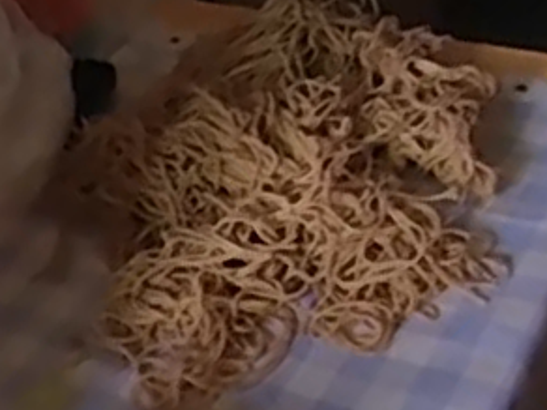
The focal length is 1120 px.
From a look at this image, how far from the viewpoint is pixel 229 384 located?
1.979 ft

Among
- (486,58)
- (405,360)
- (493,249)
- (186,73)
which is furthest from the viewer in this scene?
(486,58)

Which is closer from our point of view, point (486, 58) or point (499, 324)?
point (499, 324)

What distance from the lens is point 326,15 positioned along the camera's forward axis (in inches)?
31.60

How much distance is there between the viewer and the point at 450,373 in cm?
60.2

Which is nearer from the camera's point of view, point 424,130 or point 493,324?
point 493,324

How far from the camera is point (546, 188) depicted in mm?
734

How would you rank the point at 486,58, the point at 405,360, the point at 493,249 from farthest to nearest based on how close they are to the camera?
1. the point at 486,58
2. the point at 493,249
3. the point at 405,360

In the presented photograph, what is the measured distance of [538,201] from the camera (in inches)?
28.49

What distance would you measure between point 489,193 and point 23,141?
0.962ft

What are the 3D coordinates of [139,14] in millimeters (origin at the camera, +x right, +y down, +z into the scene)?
(-111, -158, 922)

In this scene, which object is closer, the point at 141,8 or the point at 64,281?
the point at 64,281

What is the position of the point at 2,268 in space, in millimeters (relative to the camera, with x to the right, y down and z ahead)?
(-171, 40, 702)

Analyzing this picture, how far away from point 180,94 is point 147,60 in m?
0.164

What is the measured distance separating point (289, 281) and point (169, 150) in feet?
0.363

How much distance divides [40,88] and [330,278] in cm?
22.0

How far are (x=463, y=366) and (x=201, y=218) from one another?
0.181 m

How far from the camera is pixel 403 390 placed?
59.4 cm

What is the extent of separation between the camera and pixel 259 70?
74.8cm

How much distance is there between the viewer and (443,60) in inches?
30.61

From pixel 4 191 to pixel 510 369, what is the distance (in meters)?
0.314

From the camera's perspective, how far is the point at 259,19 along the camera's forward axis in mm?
787

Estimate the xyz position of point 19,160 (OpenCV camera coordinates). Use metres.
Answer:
(-0.155, -0.027, 0.680)
